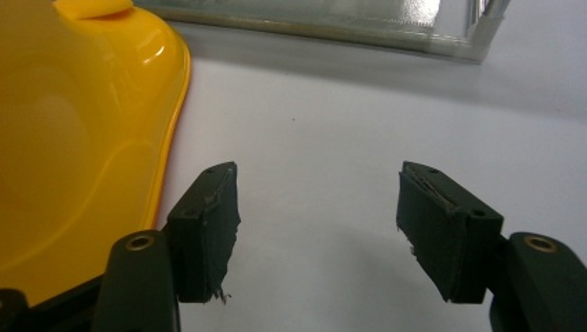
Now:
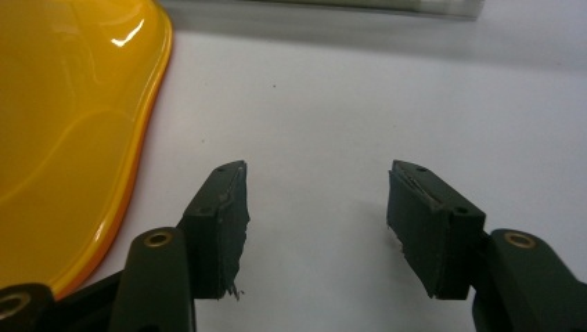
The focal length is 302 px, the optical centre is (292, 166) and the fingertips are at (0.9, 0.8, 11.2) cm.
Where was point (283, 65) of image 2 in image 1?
[300, 98]
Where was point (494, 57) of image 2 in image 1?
[500, 100]
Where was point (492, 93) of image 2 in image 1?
[499, 134]
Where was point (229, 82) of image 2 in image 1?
[248, 112]
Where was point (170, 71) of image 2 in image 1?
[190, 98]
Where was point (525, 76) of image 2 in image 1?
[529, 120]
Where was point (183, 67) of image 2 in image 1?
[202, 94]
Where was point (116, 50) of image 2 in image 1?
[143, 74]
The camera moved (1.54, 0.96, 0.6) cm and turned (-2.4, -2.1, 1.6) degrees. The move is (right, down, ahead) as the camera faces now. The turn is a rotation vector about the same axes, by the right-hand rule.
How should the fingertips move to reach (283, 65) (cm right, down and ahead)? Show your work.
In image 1: (300, 98)
Lens distortion: small
Without the rotation = (300, 98) rotated by (2.4, 2.1, -1.6) degrees = (309, 84)
Disparity in x = 309 - 283 = 26 px
Pixels from centre = 309 - 292 = 17 px
Depth = (focal length · move right - pixels from centre · move ahead) / disparity = (302 · 1.54 - 17 · 0.6) / 26 = (465.08 - 10.2) / 26 = 454.88 / 26 = 17.5 cm
Right of the camera = (x - centre x) · depth / focal length = (283 - 292) · 17.5 / 302 = -0.5 cm
Down from the camera = (y - centre y) · depth / focal length = (65 - 166) · 17.5 / 302 = -5.9 cm
Offset = (right, down, depth) - fingertips = (-0.5, -5.9, 17.5) - (0.9, 0.8, 11.2) = (-1.4, -6.7, 6.3) cm
Would closing now pinch that exact spot? no
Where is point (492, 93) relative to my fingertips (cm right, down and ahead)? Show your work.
In image 1: (499, 134)
Lens distortion: small
Without the rotation = (499, 134) rotated by (2.4, 2.1, -1.6) degrees = (516, 114)
Disparity in x = 516 - 492 = 24 px
Pixels from centre = 516 - 292 = 224 px
Depth = (focal length · move right - pixels from centre · move ahead) / disparity = (302 · 1.54 - 224 · 0.6) / 24 = (465.08 - 134.4) / 24 = 330.68 / 24 = 13.8 cm
Right of the camera ≈ 9.3 cm
Down from the camera ≈ -3.4 cm
Offset = (right, down, depth) - fingertips = (9.3, -3.4, 13.8) - (0.9, 0.8, 11.2) = (8.4, -4.2, 2.6) cm
Would closing now pinch that exact spot? no
